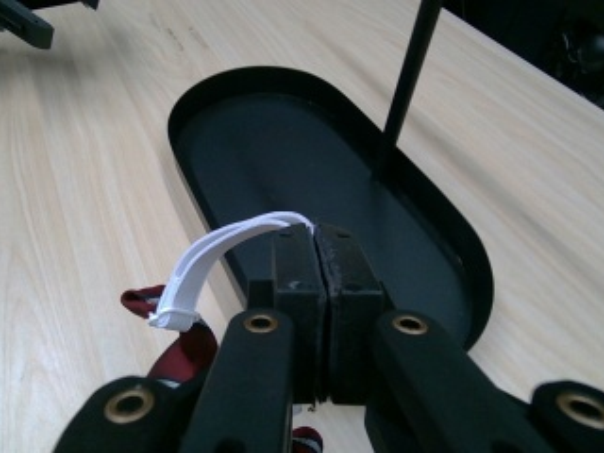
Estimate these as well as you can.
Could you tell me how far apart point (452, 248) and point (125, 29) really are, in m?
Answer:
0.427 m
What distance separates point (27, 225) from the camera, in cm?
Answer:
28.4 cm
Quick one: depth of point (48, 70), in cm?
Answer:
40.2 cm
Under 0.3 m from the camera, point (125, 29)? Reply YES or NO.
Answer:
NO
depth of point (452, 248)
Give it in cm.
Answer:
29.6 cm
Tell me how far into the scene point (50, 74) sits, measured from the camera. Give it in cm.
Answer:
39.8 cm
